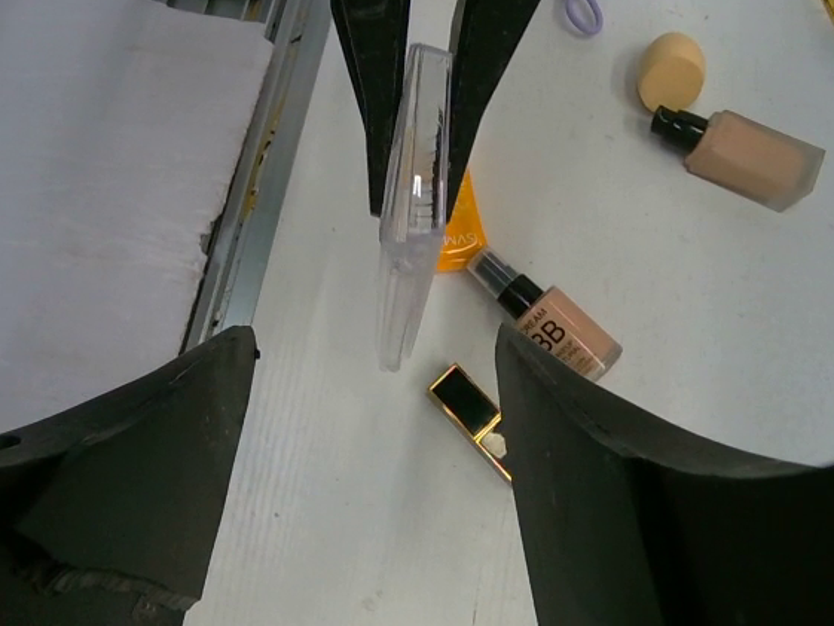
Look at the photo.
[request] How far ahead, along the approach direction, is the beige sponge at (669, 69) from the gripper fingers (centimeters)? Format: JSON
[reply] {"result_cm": 25.2}
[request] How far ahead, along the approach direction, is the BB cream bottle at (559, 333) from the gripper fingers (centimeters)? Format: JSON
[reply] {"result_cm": 9.4}
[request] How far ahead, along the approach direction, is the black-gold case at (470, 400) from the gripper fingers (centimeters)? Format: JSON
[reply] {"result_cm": 6.7}
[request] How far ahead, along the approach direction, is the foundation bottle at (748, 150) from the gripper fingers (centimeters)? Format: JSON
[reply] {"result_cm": 20.1}
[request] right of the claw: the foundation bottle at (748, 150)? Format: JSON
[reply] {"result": true}
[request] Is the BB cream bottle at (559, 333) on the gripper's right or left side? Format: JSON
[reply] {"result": "right"}
